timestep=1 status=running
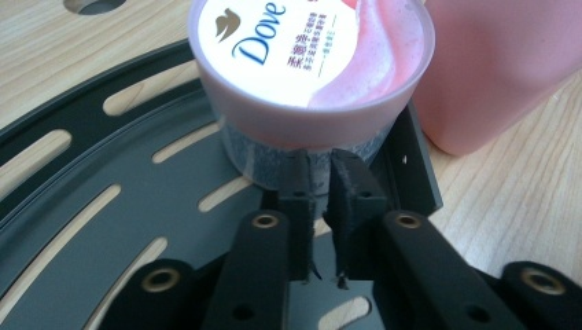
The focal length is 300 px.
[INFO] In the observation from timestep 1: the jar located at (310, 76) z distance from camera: 10 centimetres
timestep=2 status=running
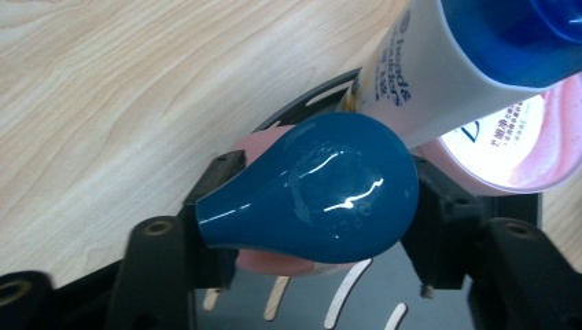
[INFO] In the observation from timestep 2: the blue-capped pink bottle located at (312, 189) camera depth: 7 centimetres
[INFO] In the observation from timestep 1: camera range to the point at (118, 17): 22 centimetres
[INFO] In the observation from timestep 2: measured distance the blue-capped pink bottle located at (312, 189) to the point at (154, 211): 17 centimetres
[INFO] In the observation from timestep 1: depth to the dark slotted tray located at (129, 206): 15 centimetres
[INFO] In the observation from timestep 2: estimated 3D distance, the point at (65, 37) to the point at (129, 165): 11 centimetres
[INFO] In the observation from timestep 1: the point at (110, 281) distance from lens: 13 centimetres
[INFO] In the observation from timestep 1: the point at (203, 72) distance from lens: 10 centimetres
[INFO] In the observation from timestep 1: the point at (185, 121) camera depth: 18 centimetres
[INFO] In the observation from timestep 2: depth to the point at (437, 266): 7 centimetres
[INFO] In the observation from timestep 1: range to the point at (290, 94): 10 centimetres
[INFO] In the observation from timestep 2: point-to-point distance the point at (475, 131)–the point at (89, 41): 26 centimetres
